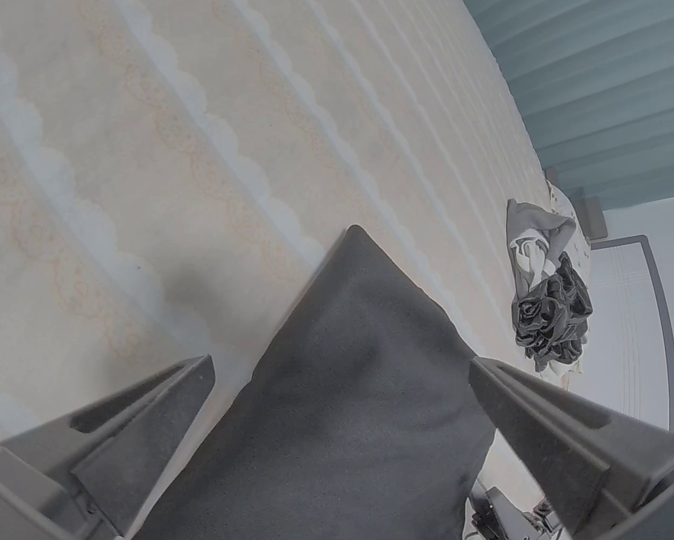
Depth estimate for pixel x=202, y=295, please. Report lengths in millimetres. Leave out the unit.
120
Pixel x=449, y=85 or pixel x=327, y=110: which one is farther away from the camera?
pixel x=449, y=85
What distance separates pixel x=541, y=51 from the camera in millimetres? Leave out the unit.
846
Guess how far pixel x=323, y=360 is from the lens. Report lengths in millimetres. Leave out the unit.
140
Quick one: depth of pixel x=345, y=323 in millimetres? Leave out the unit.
153
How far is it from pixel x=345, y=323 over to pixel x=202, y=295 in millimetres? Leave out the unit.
76
